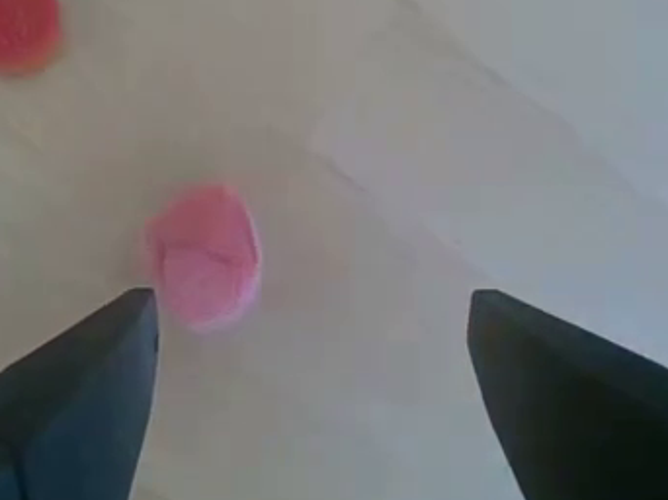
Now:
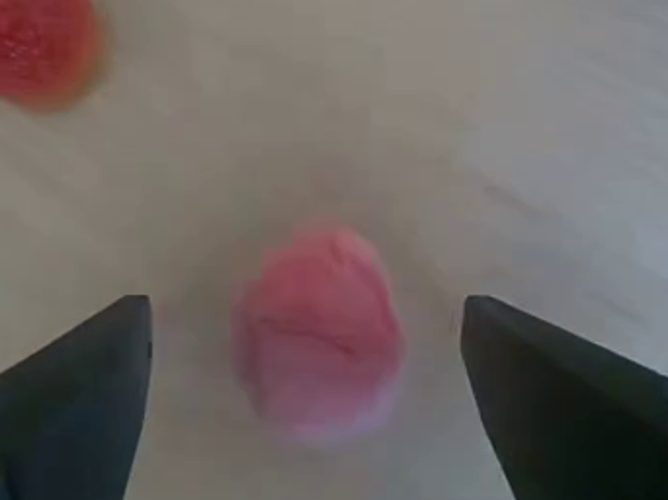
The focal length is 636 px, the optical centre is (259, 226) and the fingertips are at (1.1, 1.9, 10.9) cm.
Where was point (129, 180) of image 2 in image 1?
[71, 136]
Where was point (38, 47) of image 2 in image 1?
[16, 31]
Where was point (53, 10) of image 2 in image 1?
[31, 6]
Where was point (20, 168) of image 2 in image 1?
out of view
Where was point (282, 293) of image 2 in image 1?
[178, 226]
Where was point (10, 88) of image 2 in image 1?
out of view
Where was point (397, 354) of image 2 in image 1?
[258, 270]
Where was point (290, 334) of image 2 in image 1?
[183, 249]
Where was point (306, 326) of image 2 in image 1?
[196, 245]
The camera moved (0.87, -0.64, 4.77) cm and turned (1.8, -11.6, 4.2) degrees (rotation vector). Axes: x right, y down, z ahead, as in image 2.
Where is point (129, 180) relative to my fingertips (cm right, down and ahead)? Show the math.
Match in image 1: (71, 136)
Lens distortion: small
Without the rotation = (71, 136) rotated by (-1.8, 11.6, -4.2) degrees = (200, 168)
Disparity in x = 200 - 129 = 71 px
Pixels from centre = 200 - 259 = -59 px
Depth = (focal length * move right - pixels from centre * move ahead) / disparity = (636 * 0.87 - (-59) * 4.77) / 71 = (553.32 - (-281.43)) / 71 = 834.75 / 71 = 11.8 cm
Right of the camera = (x - centre x) * depth / focal length = (129 - 259) * 11.8 / 636 = -2.4 cm
Down from the camera = (y - centre y) * depth / focal length = (180 - 226) * 11.8 / 636 = -0.9 cm
From the fingertips = (right, down, depth) - fingertips = (-2.4, -0.9, 11.8) - (1.1, 1.9, 10.9) = (-3.5, -2.8, 0.9) cm
Would closing now pinch that exact spot? no
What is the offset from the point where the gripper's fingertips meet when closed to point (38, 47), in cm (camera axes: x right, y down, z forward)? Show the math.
Match in image 1: (16, 31)
Lens distortion: small
Without the rotation = (16, 31) rotated by (-1.8, 11.6, -4.2) degrees = (144, 75)
Disparity in x = 144 - 38 = 106 px
Pixels from centre = 144 - 259 = -115 px
Depth = (focal length * move right - pixels from centre * move ahead) / disparity = (636 * 0.87 - (-115) * 4.77) / 106 = (553.32 - (-548.55)) / 106 = 1101.87 / 106 = 10.4 cm
Right of the camera = (x - centre x) * depth / focal length = (38 - 259) * 10.4 / 636 = -3.6 cm
Down from the camera = (y - centre y) * depth / focal length = (47 - 226) * 10.4 / 636 = -2.9 cm
From the fingertips = (right, down, depth) - fingertips = (-3.6, -2.9, 10.4) - (1.1, 1.9, 10.9) = (-4.7, -4.8, -0.5) cm
Would closing now pinch that exact spot? no
